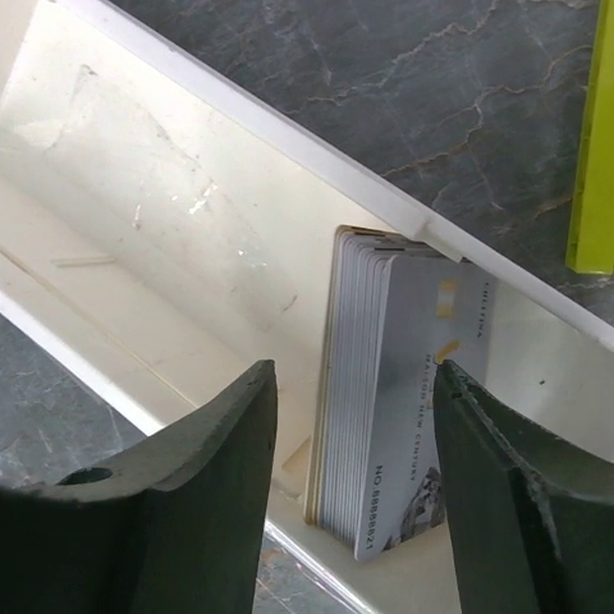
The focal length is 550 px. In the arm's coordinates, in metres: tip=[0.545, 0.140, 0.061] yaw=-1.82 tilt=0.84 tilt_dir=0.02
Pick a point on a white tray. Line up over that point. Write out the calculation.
White tray: pixel (117, 195)
Going straight down, the gripper lands at: (354, 371)
Gap right in the picture ≈ -0.113 m
Gap up in the picture ≈ 0.056 m
Picture right, in the arm's axes = (cos(yaw), sin(yaw)) = (cos(-1.82), sin(-1.82)) = (-0.247, -0.969)
Picture up, in the arm's axes = (-sin(yaw), cos(yaw)) = (0.969, -0.247)
Move = gap right × picture right + gap up × picture up = -0.113 × (-0.247, -0.969) + 0.056 × (0.969, -0.247) = (0.082, 0.096) m
Goal = tip + move = (0.545, 0.140) + (0.082, 0.096) = (0.627, 0.236) m
Distance to move = √(0.082² + 0.096²) = 0.126 m
Lined up to begin with (within 0.02 m)? 0.126 ≥ 0.02, so no
